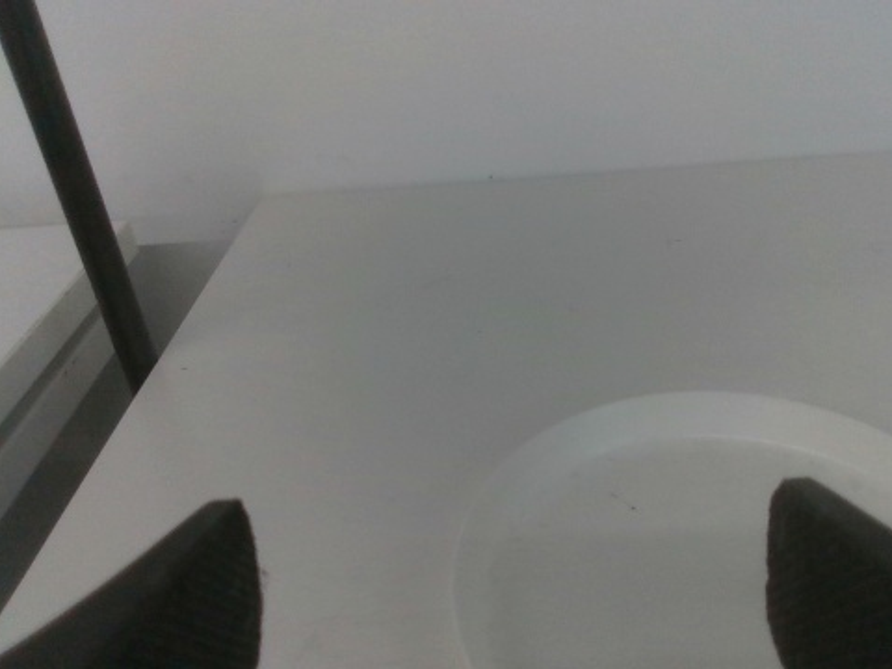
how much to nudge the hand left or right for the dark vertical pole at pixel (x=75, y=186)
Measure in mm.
Left: 196 mm.
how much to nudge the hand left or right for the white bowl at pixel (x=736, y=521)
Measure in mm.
Right: 87 mm.
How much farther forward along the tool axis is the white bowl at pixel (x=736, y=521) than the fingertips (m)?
Around 0.168 m.
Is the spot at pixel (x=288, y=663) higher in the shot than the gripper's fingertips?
No.
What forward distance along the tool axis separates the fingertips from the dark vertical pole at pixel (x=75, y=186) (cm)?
Around 28.9 cm.
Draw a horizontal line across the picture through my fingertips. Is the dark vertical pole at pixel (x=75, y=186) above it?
Yes.
